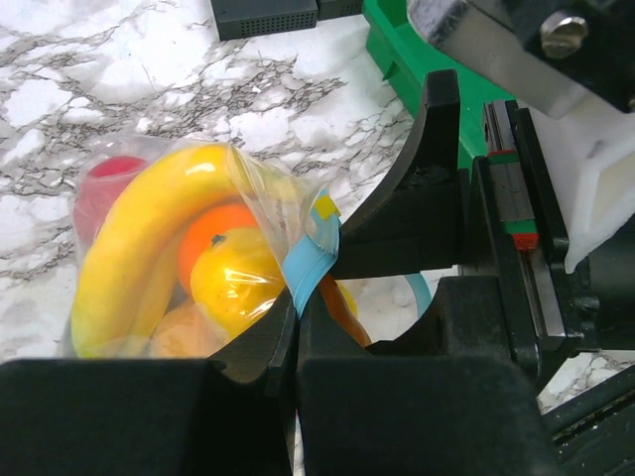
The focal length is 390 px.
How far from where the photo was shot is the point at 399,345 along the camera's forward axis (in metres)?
0.120

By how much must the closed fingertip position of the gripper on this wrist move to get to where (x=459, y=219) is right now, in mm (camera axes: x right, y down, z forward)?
(66, -29, 17)

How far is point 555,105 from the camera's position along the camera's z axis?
7.1 cm

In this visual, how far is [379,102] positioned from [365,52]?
5.8cm

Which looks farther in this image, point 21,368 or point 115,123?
point 115,123

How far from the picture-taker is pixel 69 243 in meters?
0.338

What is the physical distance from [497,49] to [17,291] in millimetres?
396

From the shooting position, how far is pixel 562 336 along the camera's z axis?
3.20 inches

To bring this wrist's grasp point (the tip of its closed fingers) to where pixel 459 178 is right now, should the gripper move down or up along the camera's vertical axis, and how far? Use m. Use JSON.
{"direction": "up", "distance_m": 0.046}

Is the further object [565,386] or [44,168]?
[565,386]

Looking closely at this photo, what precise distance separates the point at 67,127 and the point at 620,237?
16.34 inches

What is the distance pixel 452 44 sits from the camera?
0.213 ft

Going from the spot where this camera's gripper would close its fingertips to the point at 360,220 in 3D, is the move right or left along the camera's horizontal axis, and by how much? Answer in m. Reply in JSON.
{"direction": "right", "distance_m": 0.024}

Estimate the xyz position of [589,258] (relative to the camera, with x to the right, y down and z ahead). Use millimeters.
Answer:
(72, 4, 103)

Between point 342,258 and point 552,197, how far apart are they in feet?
0.360

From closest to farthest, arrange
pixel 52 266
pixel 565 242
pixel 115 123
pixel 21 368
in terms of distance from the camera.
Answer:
pixel 21 368 < pixel 565 242 < pixel 52 266 < pixel 115 123

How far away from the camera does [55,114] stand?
13.96 inches

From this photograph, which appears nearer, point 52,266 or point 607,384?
point 52,266

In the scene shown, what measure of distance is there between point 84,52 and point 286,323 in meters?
0.400

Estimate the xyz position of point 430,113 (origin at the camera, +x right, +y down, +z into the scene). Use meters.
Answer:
(0.035, -0.042, 0.126)

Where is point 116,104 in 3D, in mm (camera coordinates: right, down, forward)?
(-193, -130, 363)

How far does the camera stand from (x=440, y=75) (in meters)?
0.130

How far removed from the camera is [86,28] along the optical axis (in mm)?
372

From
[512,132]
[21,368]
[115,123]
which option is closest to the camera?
[21,368]

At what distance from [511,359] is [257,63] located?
1.265 feet

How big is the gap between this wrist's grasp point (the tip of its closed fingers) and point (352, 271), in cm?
5.6

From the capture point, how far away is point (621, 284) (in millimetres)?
103
